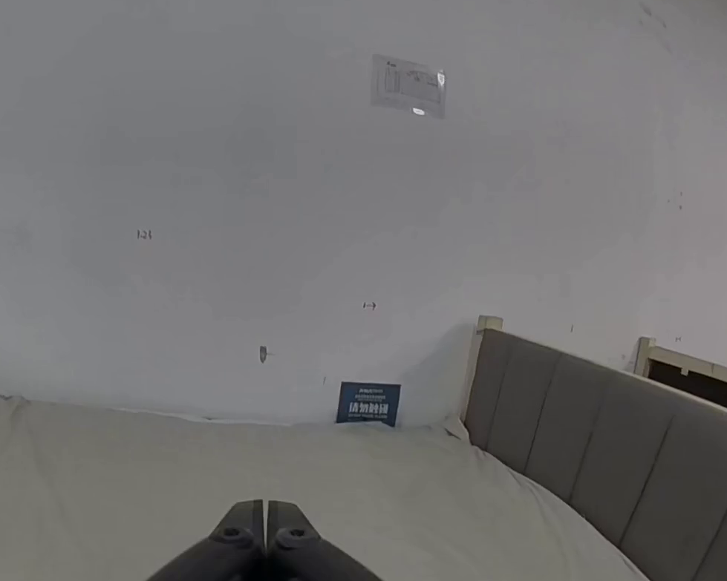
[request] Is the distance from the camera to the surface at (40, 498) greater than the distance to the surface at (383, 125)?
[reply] No.
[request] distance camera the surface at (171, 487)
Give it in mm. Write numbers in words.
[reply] Six hundred twenty-six millimetres.
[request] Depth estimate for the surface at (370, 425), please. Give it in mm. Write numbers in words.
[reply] One thousand one hundred twenty-seven millimetres.
